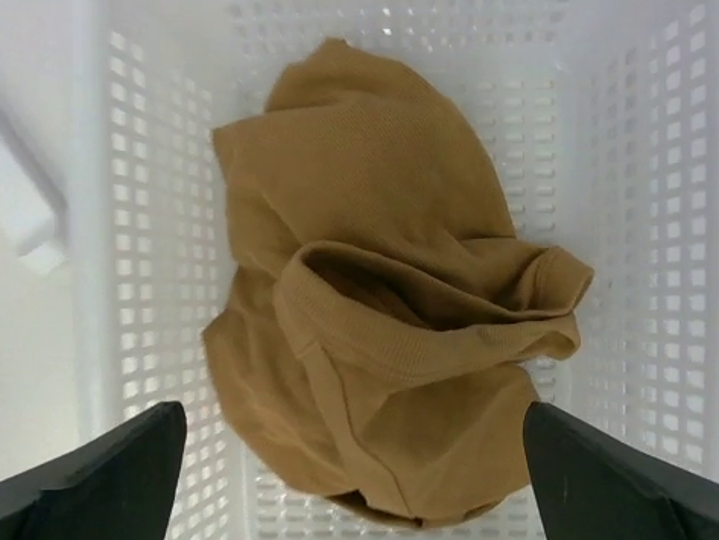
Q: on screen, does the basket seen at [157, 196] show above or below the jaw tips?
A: above
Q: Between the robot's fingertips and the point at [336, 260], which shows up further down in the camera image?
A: the robot's fingertips
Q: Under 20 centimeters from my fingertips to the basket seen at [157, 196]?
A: yes
